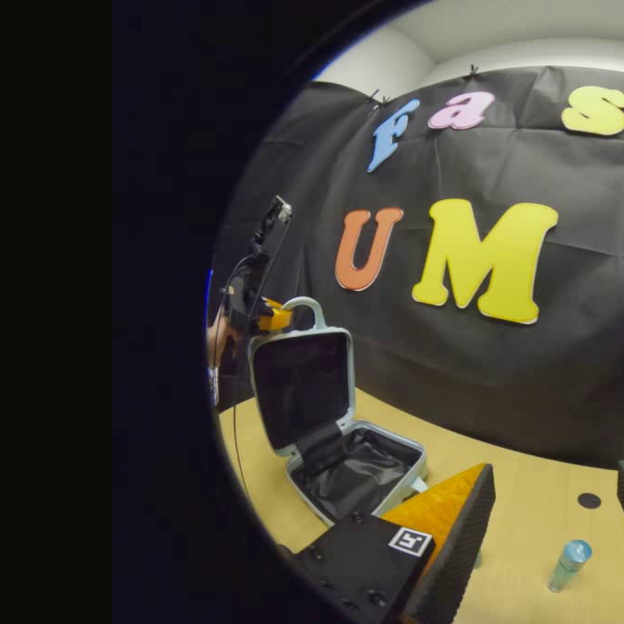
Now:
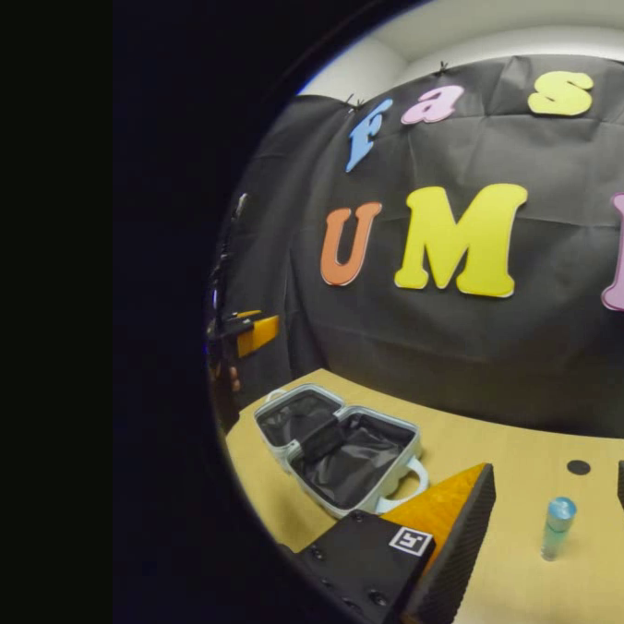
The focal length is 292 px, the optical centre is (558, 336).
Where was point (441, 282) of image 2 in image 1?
[461, 302]
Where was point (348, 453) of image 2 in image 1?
[350, 468]
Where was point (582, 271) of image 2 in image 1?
[609, 304]
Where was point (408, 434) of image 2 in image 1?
[414, 453]
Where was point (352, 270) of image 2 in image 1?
[367, 277]
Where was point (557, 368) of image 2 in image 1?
[573, 400]
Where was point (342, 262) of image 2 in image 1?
[357, 267]
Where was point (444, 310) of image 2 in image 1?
[462, 330]
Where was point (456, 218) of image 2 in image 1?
[481, 235]
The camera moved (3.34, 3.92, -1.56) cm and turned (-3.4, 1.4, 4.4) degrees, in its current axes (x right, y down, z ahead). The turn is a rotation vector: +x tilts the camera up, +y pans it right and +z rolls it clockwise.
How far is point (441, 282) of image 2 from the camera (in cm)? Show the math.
Same point in image 1: (461, 302)
Lens distortion: too large to triangulate
Depth by eye ≈ 70.2 cm
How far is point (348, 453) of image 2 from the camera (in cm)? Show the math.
Same point in image 1: (350, 468)
Lens distortion: too large to triangulate
Depth by eye ≈ 45.0 cm
